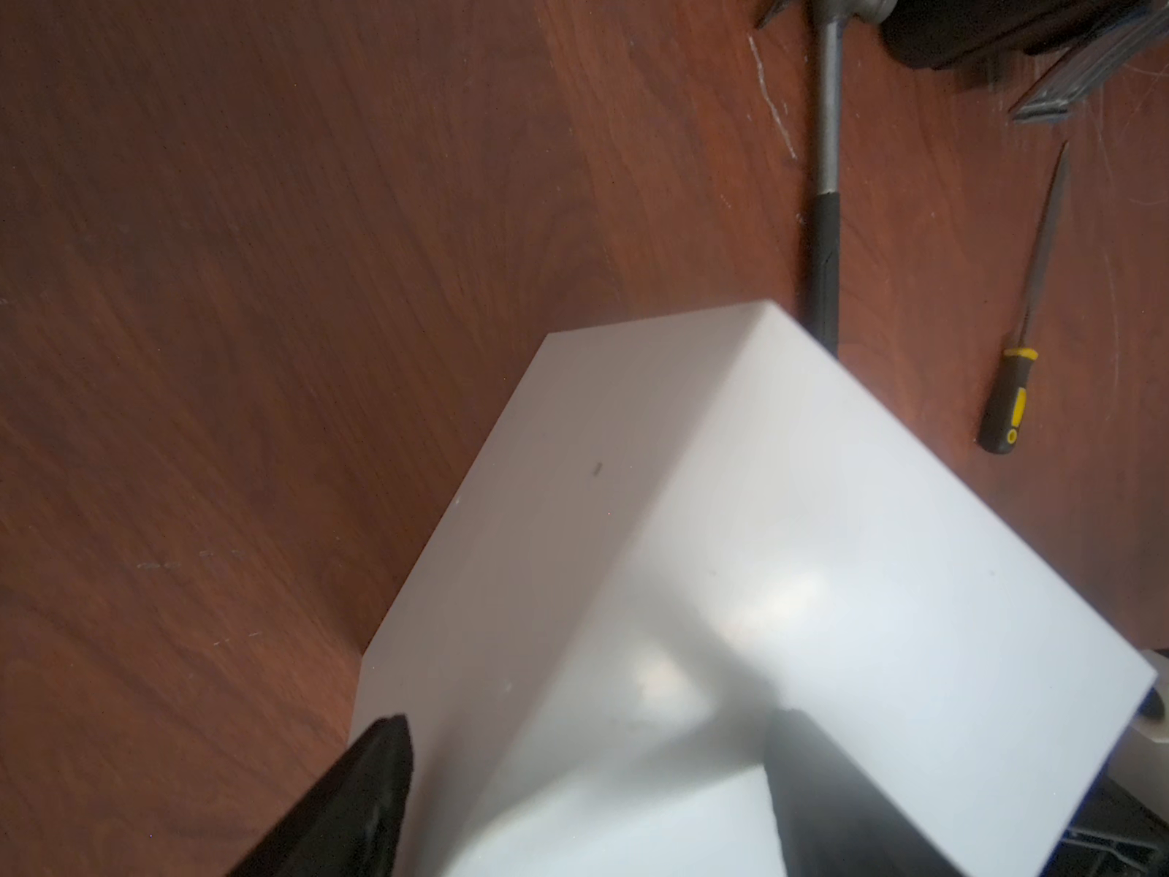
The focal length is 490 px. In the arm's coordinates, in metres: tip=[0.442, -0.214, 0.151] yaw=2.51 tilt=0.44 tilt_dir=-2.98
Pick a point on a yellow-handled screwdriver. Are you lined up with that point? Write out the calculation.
Yellow-handled screwdriver: pixel (999, 433)
Where the gripper would land: (593, 721)
Offset right in the picture ~ 0.309 m
Offset up in the picture ~ 0.020 m
Picture right, in the arm's axes = (cos(yaw), sin(yaw)) = (cos(2.51), sin(2.51)) = (-0.807, 0.590)
Picture up, in the arm's axes = (-sin(yaw), cos(yaw)) = (-0.590, -0.807)
Move = offset right * picture right + offset up * picture up = 0.309 * (-0.807, 0.590) + 0.020 * (-0.590, -0.807) = (-0.261, 0.166) m
Goal = tip + move = (0.442, -0.214) + (-0.261, 0.166) = (0.181, -0.048) m
Distance to move = sqrt((-0.261)**2 + 0.166**2) = 0.309 m
Lined up (within 0.02 m)? 0.309 >= 0.02, so no
